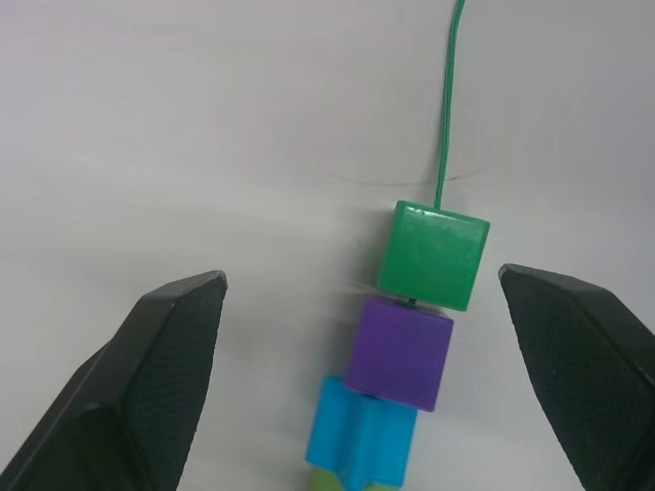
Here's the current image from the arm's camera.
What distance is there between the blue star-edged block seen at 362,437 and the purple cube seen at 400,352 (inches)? I'd say 1.2 in.
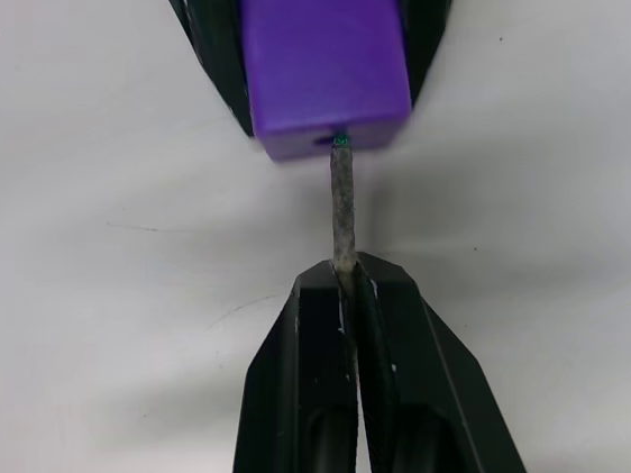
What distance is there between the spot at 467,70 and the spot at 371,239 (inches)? I'd say 1.8 in.
